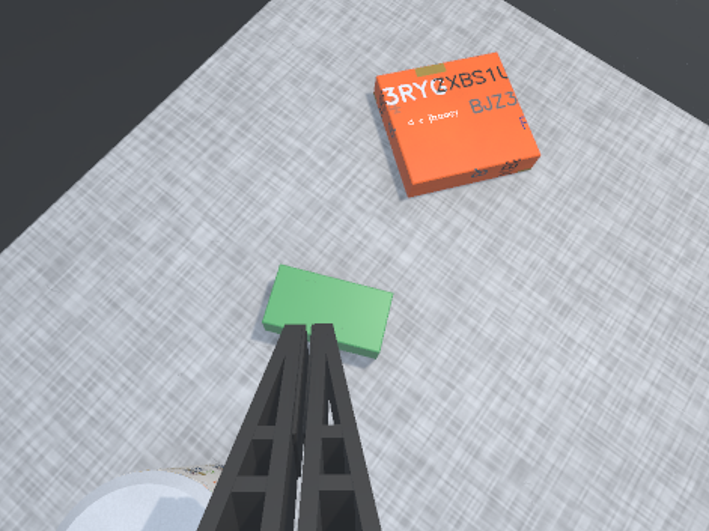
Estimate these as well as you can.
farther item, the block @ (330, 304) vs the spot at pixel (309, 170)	The spot at pixel (309, 170)
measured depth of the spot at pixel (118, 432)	12.6 inches
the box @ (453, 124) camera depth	14.3 inches
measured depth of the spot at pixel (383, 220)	14.4 inches
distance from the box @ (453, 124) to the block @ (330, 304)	5.5 inches
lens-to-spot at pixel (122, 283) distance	13.6 inches
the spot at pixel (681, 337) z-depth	13.9 inches
